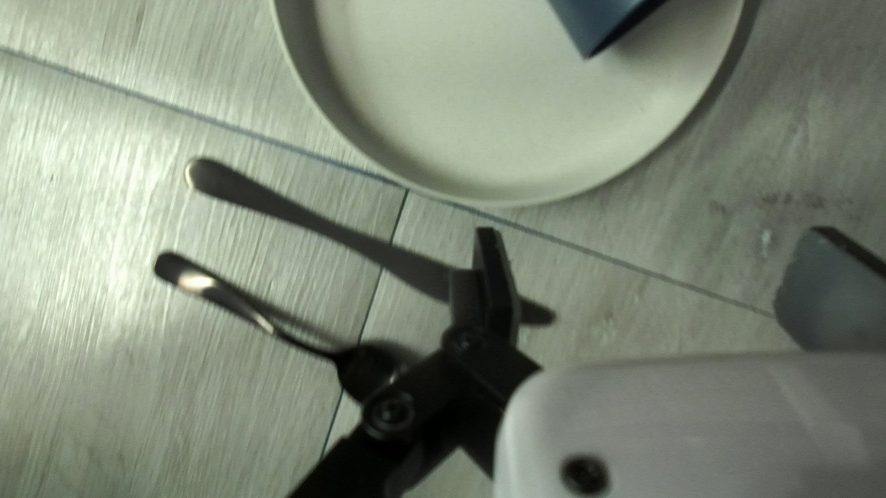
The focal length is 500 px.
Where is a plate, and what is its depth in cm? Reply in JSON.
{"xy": [499, 121], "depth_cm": 28.8}
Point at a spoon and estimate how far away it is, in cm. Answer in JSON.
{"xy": [367, 367], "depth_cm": 30.5}
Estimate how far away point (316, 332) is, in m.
0.32
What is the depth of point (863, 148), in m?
0.28
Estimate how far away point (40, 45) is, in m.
0.30
